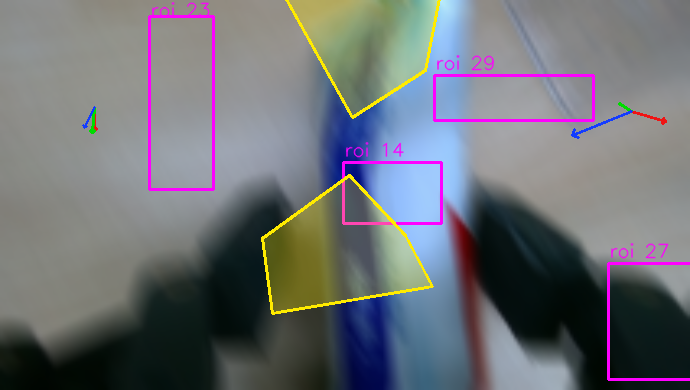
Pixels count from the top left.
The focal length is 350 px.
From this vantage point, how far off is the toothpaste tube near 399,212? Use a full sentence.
The distance between the camera and the toothpaste tube near 399,212 comes out to 8.1 cm.
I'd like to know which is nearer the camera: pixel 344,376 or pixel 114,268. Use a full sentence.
Between pixel 344,376 and pixel 114,268, the lens is nearest to pixel 344,376.
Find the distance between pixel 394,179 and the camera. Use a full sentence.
The estimated depth of pixel 394,179 from the camera is 8.3 cm.
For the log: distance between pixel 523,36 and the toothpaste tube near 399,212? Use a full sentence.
A string stretched from pixel 523,36 to the toothpaste tube near 399,212 would measure 9.8 cm.
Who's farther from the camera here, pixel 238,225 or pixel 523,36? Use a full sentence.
Measured from the camera, the farther of pixel 238,225 and pixel 523,36 is pixel 523,36.
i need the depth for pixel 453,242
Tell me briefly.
Pixel 453,242 sits 8.6 cm from the camera.
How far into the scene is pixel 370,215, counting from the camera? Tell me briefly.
The z-distance from the camera to pixel 370,215 is 7.9 cm.
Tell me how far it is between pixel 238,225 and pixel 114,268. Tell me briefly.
The estimated distance from pixel 114,268 to pixel 238,225 is 5.9 cm.
